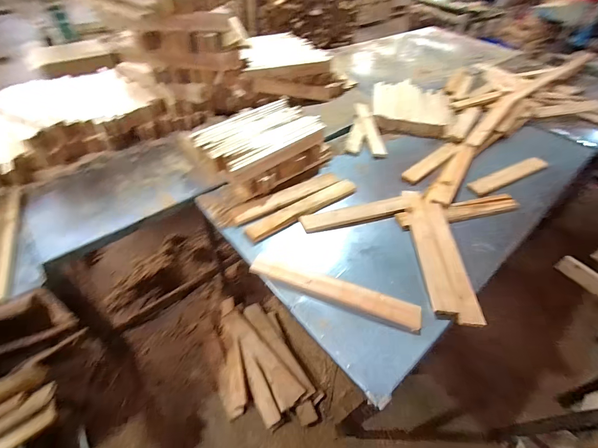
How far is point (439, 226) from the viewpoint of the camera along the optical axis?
3.546ft

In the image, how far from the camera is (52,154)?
3.808 ft

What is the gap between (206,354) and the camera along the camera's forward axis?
1355 mm

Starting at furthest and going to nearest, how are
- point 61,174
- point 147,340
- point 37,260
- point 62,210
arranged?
point 147,340 > point 61,174 > point 62,210 > point 37,260

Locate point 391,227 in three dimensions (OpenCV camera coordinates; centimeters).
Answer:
(34.4, 1.2, 110.1)

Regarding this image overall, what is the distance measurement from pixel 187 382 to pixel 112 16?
1537mm

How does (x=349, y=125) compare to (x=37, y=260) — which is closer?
(x=37, y=260)

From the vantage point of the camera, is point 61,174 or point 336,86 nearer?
point 61,174

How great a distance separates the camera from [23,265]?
33.54 inches

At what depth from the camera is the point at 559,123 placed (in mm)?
1905

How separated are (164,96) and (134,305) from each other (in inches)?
40.90

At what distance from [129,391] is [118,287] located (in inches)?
20.67

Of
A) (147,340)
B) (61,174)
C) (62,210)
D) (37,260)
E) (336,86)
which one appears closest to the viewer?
(37,260)

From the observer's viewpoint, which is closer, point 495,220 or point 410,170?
point 495,220

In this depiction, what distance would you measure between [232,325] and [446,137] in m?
1.474

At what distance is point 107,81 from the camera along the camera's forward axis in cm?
151.3

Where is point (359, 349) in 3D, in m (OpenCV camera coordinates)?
(0.163, 0.340, 0.801)

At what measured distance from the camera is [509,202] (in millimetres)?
1148

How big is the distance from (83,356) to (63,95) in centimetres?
120.9

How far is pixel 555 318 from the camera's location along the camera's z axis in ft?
4.981

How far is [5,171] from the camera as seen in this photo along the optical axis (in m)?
1.098

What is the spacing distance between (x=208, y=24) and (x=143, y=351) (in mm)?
1463

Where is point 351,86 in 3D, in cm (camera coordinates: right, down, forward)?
(33.1, -86.2, 184.8)
